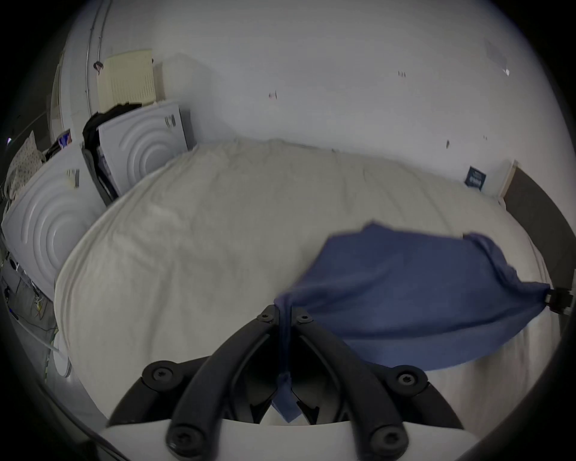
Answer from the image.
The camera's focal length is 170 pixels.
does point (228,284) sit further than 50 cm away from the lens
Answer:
No.
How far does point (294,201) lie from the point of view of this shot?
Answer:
38.4 cm.
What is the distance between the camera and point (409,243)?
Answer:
27.5 cm.
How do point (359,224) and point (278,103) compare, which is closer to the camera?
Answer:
Point (359,224).
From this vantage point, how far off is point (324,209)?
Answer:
36.2 cm.
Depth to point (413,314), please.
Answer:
18.1 cm.
